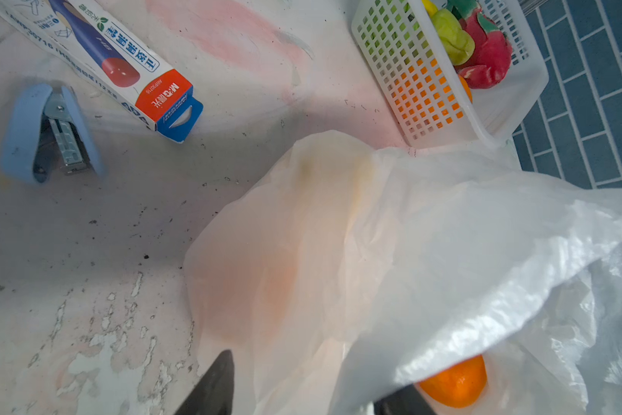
Q: How far off is the light-blue stapler at (47, 134) from the fingertips in each gripper direction?
A: Left: 173 mm, then up: 51 mm, then forward: 115 mm.
